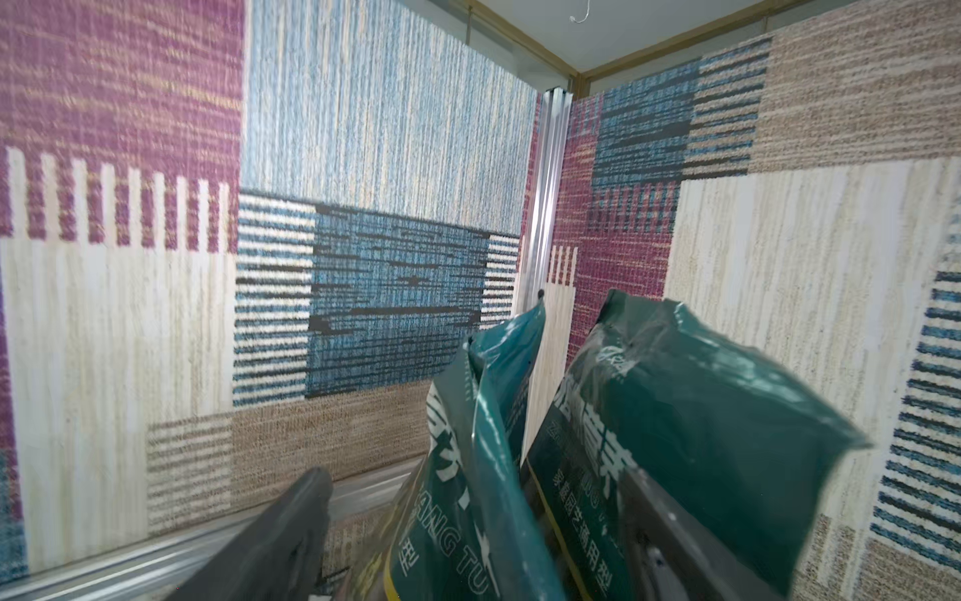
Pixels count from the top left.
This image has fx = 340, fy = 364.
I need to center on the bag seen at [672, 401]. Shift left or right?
right
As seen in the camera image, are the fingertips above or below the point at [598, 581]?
above
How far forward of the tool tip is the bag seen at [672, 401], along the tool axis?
41 mm
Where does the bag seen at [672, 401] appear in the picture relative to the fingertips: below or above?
above
